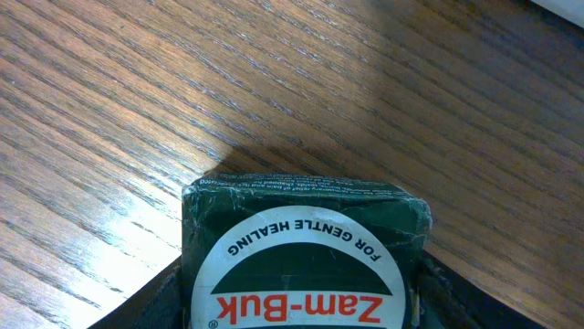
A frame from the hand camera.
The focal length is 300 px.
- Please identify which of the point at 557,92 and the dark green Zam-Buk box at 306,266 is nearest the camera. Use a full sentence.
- Between the dark green Zam-Buk box at 306,266 and the point at 557,92, the nearer to the camera turns out to be the dark green Zam-Buk box at 306,266.
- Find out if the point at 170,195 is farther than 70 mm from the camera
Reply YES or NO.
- YES
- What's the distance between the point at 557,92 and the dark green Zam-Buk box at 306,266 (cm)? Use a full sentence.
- Going straight from the point at 557,92 to the dark green Zam-Buk box at 306,266 covers 10.3 cm.
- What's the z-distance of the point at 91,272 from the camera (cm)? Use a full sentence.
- The camera sees the point at 91,272 at a depth of 9.7 cm.
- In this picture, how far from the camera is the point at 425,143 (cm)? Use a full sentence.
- In this image, the depth of the point at 425,143 is roughly 9.8 cm.
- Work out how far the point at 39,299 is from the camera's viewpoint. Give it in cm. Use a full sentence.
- From the lens, the point at 39,299 is about 9.7 cm away.
